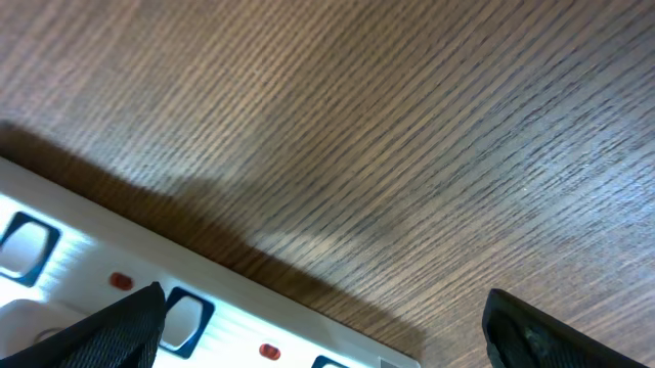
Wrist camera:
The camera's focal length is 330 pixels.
Input: depth from camera for the switch at [24, 244]
Measure in mm. Just the number.
Output: 105
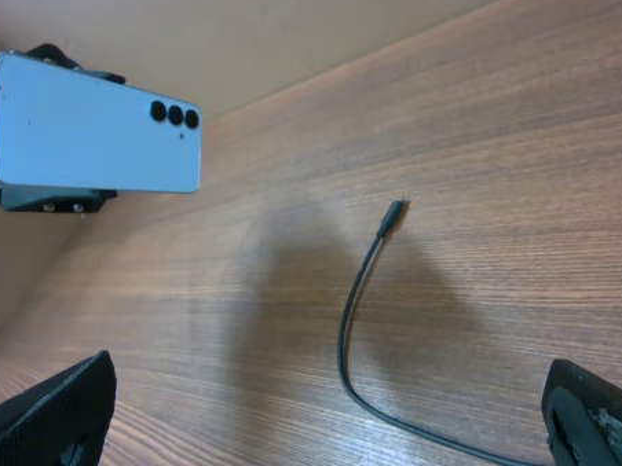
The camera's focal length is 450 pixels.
Input: depth from camera for the phone at [88, 134]
Measure in mm. Just the number.
Output: 266
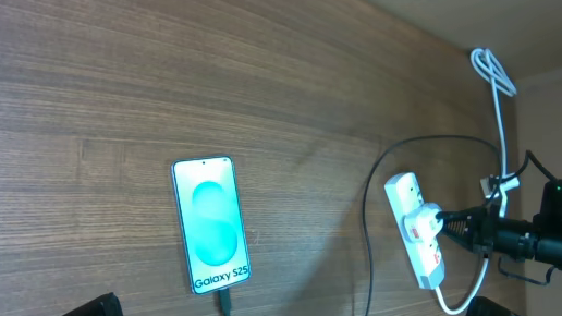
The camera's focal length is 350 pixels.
Input: depth from camera for the phone at [205, 187]
Measure in mm. Just the number.
Output: 384
